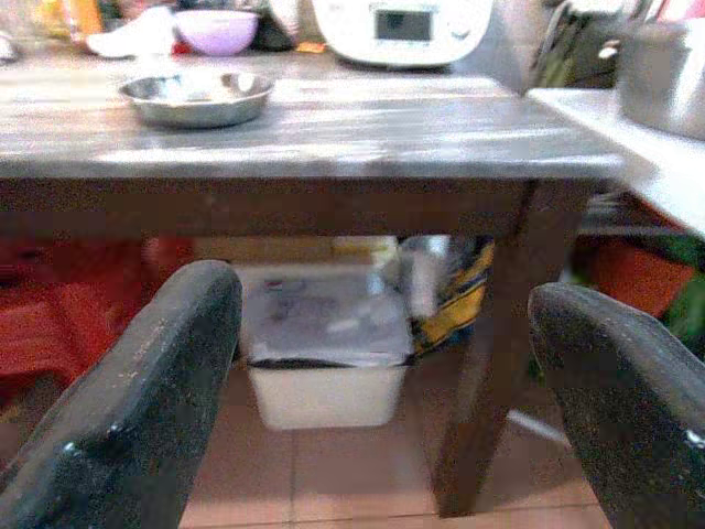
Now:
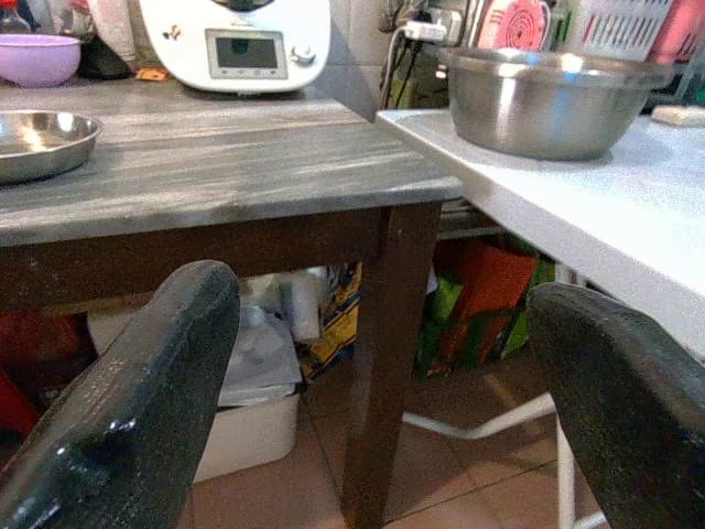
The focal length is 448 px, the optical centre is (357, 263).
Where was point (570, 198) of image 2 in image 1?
out of view
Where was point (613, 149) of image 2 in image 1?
out of view
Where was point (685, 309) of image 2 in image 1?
out of view
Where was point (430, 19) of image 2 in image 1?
out of view
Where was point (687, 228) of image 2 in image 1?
out of view
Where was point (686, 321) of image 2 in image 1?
out of view
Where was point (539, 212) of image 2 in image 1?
out of view
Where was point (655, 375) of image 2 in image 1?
on the gripper
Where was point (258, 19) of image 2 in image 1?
out of view
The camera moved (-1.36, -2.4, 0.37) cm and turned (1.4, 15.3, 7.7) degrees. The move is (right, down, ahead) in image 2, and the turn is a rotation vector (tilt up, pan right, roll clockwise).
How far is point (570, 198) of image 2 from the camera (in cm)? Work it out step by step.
In image 1: out of view, so can't triangulate
Estimated depth ≈ 43.3 cm
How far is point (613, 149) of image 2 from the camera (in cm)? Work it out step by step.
In image 1: out of view, so can't triangulate
Estimated depth ≈ 60.8 cm
